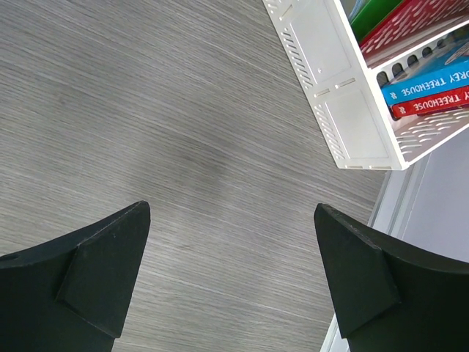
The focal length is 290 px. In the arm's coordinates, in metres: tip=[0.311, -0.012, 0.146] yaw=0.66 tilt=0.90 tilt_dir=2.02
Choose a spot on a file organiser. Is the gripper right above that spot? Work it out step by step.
File organiser: pixel (330, 110)
Spot straight below the gripper: (198, 193)
Offset right in the image ≈ 0.122 m
Offset up in the image ≈ 0.081 m
Image right, in the arm's axes = (cos(yaw), sin(yaw)) = (cos(0.66), sin(0.66)) = (0.790, 0.613)
Image up, in the arm's axes = (-sin(yaw), cos(yaw)) = (-0.613, 0.790)
Move = offset right · image right + offset up · image up = 0.122 · (0.790, 0.613) + 0.081 · (-0.613, 0.790) = (0.047, 0.139) m
Target = tip + move = (0.311, -0.012) + (0.047, 0.139) = (0.358, 0.127) m
Distance to move = √(0.047² + 0.139²) = 0.147 m
Lined up (within 0.02 m)? 0.147 ≥ 0.02, so no
